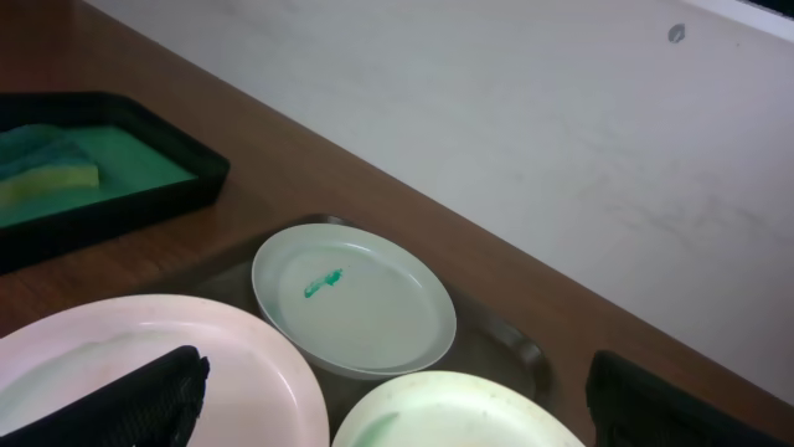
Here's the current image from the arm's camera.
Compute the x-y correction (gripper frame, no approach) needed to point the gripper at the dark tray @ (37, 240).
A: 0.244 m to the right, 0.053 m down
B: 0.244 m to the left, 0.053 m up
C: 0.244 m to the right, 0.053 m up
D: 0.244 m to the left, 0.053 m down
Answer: D
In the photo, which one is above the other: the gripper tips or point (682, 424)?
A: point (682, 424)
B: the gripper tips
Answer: B
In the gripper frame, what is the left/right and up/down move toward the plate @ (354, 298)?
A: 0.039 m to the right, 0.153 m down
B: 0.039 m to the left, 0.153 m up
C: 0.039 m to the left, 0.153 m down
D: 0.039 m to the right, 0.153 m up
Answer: C
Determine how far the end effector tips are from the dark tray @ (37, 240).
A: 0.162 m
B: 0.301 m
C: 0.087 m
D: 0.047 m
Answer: B
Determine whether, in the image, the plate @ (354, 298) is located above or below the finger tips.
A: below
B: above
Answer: B
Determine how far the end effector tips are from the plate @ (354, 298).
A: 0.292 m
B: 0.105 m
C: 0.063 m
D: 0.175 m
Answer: A
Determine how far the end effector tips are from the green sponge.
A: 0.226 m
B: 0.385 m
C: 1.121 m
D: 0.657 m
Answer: B
